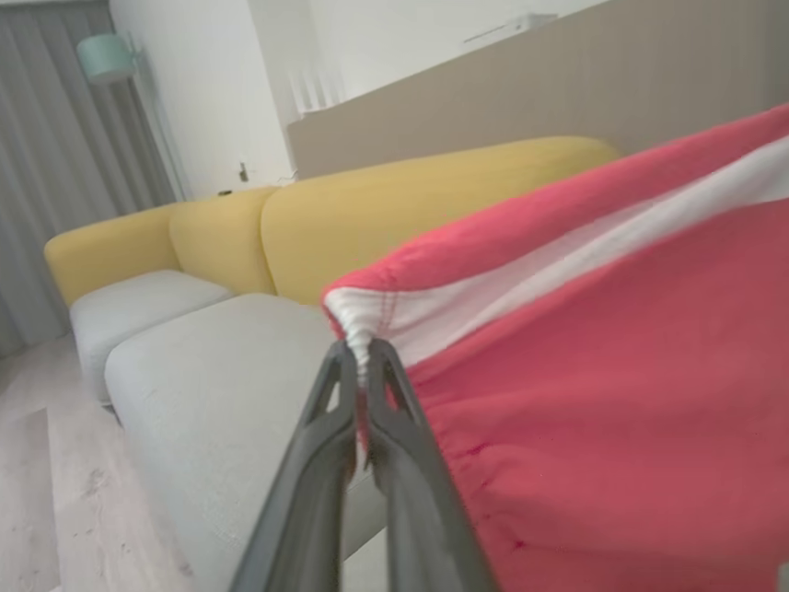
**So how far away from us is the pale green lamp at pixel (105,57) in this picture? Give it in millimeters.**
About 2504mm.

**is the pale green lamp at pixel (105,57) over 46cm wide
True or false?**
False.

